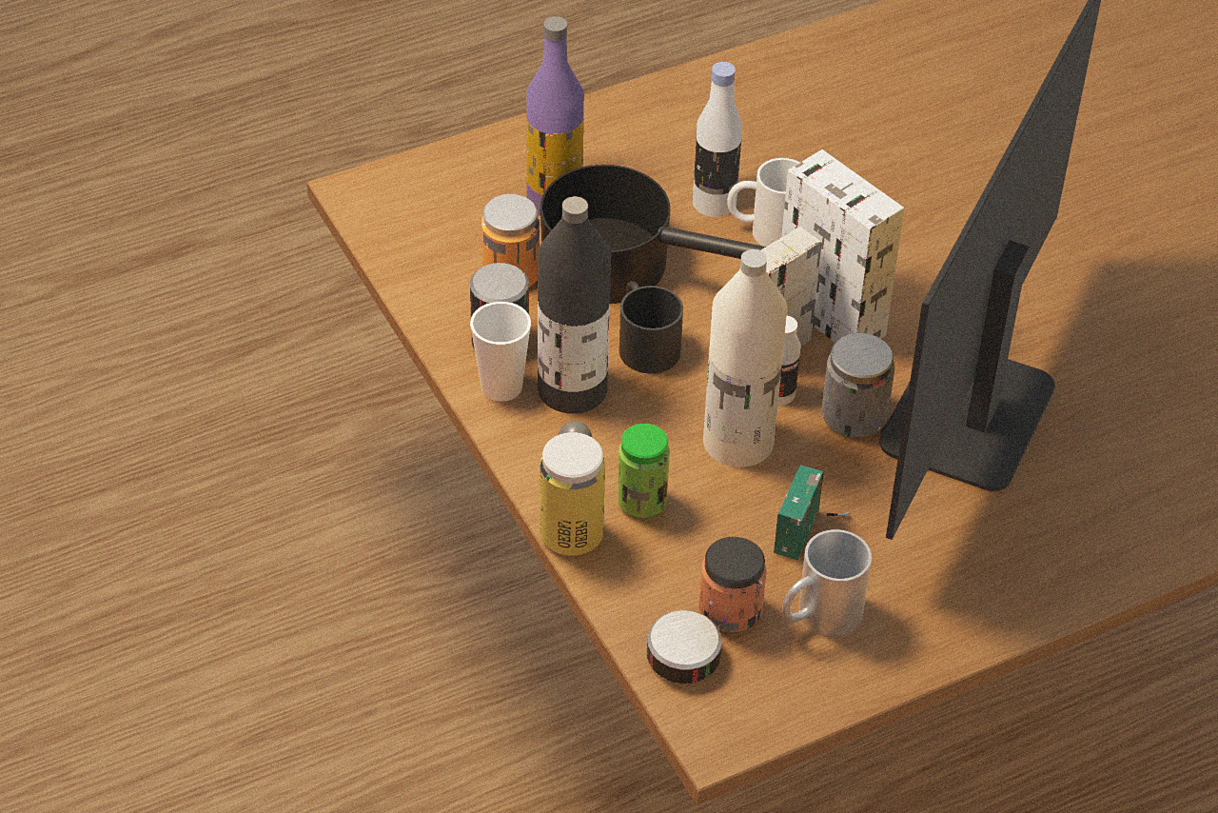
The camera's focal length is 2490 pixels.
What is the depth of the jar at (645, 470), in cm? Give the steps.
True span: about 5.9 cm
Edges: (619, 469), (668, 471)
Span in pixels = sqrt((668 - 619)^2 + (471 - 469)^2) = 49 px
Distance = focal length * true span / span in pixels = 2490 * 5.9 / 49 = 299.8 cm
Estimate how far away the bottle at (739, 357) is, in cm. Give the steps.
True span: about 8.7 cm
Edges: (709, 355), (782, 361)
Span in pixels = sqrt((782 - 709)^2 + (361 - 355)^2) = 73 px
Distance = focal length * true span / span in pixels = 2490 * 8.7 / 73 = 296.8 cm
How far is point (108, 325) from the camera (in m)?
4.223
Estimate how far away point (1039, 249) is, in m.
3.206
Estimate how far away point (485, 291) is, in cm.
310.6
